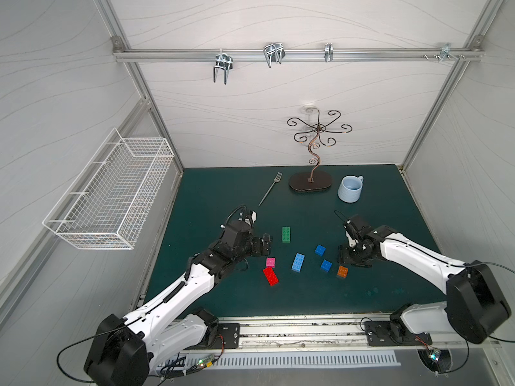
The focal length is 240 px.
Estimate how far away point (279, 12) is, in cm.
75.0
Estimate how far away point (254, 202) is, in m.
1.098
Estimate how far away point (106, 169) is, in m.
0.701
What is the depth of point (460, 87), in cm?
90.7
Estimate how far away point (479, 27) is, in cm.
77.0
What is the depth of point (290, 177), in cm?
117.3
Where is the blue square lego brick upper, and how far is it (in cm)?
(320, 250), 92.6 cm
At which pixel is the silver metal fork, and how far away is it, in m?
(278, 177), 1.193 m
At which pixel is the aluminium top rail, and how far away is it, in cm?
(119, 54), 78.0 cm
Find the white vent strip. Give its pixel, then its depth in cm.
(155, 363), 46.9 cm
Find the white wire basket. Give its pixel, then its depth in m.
(107, 207), 0.688 m
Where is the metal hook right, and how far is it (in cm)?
(446, 51), 78.6 cm
